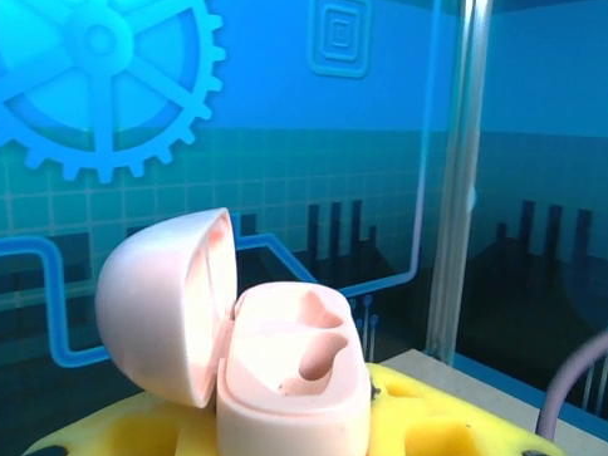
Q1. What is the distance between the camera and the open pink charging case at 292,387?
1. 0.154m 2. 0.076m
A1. 2

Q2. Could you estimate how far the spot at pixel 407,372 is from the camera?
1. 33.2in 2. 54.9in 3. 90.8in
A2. 1

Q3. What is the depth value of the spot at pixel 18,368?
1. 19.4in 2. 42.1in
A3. 1

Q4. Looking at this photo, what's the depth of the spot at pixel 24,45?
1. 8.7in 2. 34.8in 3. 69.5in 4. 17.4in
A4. 4

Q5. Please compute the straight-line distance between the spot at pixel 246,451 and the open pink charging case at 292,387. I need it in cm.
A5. 1.3cm.

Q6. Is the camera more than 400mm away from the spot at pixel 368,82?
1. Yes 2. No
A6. 1

